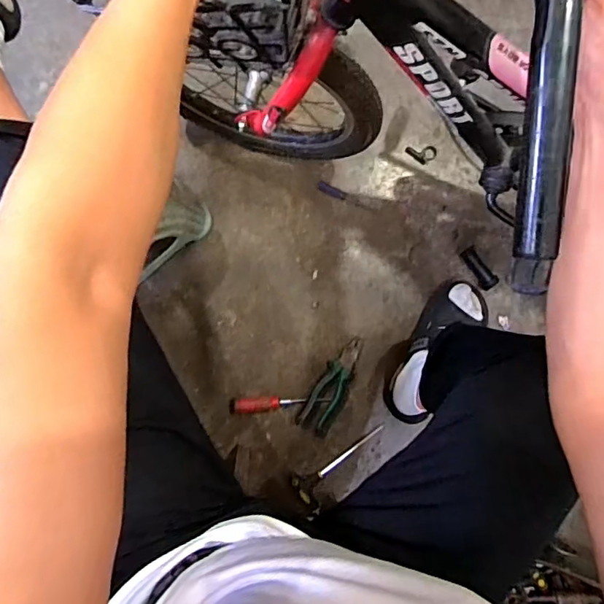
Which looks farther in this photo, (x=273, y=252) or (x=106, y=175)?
(x=273, y=252)

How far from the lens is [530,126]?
9.75 inches

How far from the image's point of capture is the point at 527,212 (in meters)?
0.254

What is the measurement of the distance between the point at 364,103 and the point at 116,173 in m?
0.466

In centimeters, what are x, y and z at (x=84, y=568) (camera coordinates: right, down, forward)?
(-9.1, 11.2, 21.3)

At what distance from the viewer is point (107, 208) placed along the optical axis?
28.8 cm

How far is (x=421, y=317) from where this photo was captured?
3.145ft

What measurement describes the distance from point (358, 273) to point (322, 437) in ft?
1.038

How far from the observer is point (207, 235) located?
0.949m

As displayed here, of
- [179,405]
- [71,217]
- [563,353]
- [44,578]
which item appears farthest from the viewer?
[179,405]

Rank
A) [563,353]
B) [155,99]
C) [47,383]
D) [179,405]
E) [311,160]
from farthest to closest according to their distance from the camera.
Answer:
[311,160] > [179,405] > [563,353] > [155,99] > [47,383]

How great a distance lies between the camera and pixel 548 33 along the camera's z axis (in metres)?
0.238

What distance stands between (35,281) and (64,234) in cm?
3.0

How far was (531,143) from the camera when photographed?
24.8 centimetres

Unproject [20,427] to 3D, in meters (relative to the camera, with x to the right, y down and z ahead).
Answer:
(-0.123, 0.055, 0.222)

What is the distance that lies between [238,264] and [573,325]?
0.650 metres

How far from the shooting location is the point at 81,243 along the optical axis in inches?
10.96

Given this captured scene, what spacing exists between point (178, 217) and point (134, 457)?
1.281 ft

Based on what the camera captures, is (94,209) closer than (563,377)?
Yes

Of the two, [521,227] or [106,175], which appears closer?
[521,227]

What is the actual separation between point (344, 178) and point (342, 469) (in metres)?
0.547

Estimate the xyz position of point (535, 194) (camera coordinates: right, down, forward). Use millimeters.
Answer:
(116, -53, 252)

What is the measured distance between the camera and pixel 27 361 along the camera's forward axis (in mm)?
242
